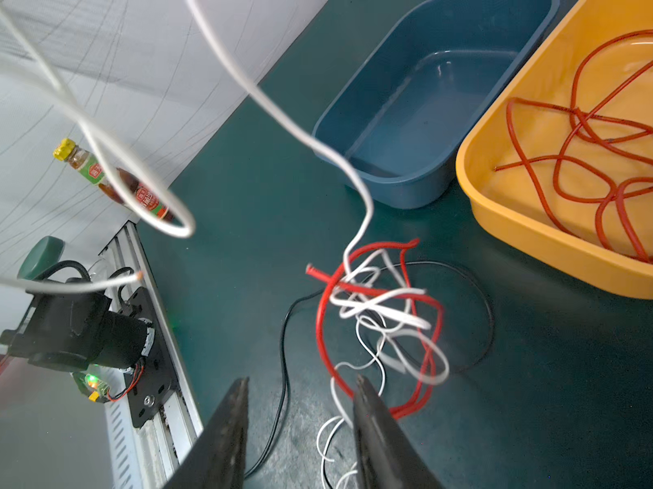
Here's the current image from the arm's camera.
Query: Give the depth of the blue bin near (424, 84) relative to the camera. Report lengths in cm. Leave out the unit.
Result: 36.1
Query: Can you confirm the blue bin near (424, 84) lies to the right of the end effector?
Result: Yes
